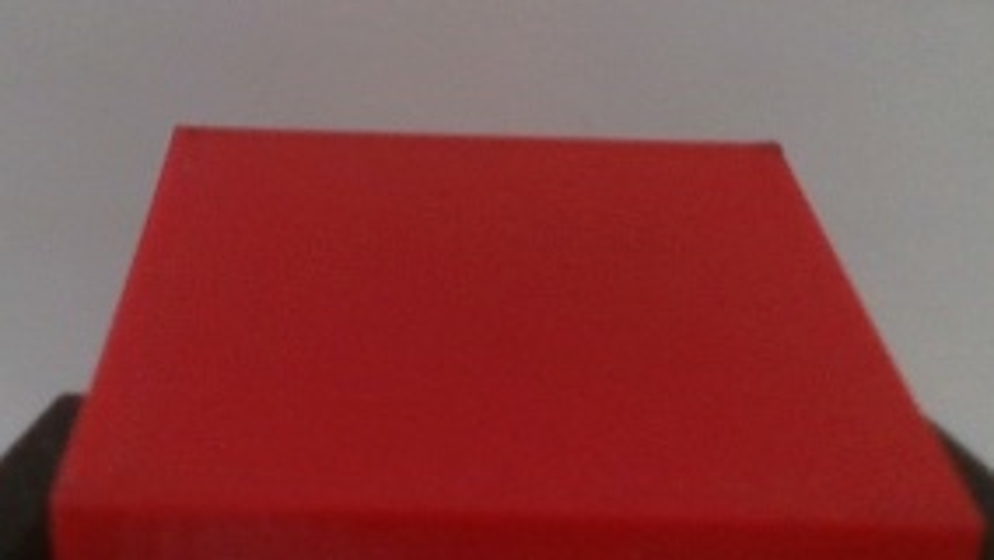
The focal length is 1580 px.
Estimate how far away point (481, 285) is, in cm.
11.9
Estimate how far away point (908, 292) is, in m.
0.201
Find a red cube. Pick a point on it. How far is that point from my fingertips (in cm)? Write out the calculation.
Where the fingertips would meet: pixel (476, 518), depth ≈ 11.9 cm
Red cube: pixel (502, 432), depth ≈ 10.1 cm
Ahead = object depth - fingertip depth = 10.1 - 11.9 = -1.8 cm
Right of the fingertips ≈ 0.1 cm
Down from the fingertips ≈ -1.0 cm
Distance = √(ahead² + right² + down²) = √((-1.8)² + 0.1² + (-1.0)²) = 2.1 cm
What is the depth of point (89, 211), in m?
0.195
